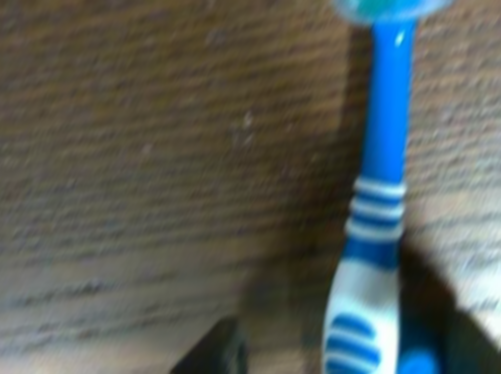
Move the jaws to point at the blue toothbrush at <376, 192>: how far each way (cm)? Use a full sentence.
Aiming the tool tip at the blue toothbrush at <376, 192> without moving forward requires 0.9 centimeters to the right and 3.1 centimeters up.
